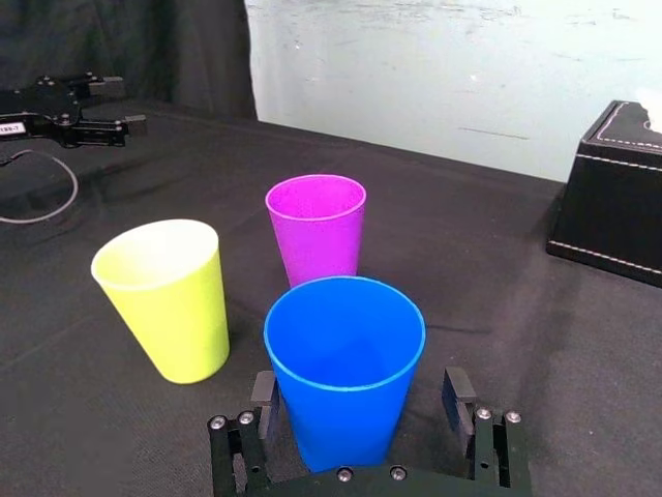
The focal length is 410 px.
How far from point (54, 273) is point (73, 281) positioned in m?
0.03

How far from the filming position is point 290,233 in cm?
24.5

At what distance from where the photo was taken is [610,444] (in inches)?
7.91

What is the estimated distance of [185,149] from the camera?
577mm

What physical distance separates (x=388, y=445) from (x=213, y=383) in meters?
0.11

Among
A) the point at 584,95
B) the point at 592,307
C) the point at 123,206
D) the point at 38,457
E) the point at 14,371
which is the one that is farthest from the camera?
the point at 584,95

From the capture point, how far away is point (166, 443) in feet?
0.69

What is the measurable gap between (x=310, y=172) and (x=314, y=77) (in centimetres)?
49.3

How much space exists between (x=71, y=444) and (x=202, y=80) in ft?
2.88

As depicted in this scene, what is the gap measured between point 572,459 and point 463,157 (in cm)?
65.3

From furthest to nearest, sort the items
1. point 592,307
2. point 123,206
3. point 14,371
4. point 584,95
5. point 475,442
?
1. point 584,95
2. point 123,206
3. point 592,307
4. point 14,371
5. point 475,442

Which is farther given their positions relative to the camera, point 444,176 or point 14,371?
point 444,176

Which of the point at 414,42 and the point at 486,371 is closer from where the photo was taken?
the point at 486,371

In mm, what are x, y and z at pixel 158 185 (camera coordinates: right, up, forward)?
(-208, 82, 479)

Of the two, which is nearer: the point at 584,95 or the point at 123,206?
the point at 123,206

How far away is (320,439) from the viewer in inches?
6.41

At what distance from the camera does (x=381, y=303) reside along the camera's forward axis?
0.18 m

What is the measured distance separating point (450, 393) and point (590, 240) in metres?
0.21

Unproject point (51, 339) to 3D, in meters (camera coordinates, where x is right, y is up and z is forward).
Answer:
(-0.195, -0.058, 0.276)

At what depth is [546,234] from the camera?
35.9cm

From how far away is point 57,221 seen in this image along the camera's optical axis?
1.366ft

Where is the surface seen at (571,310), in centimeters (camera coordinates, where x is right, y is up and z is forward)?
(16.4, -3.8, 28.0)

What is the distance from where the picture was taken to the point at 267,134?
61.9 centimetres
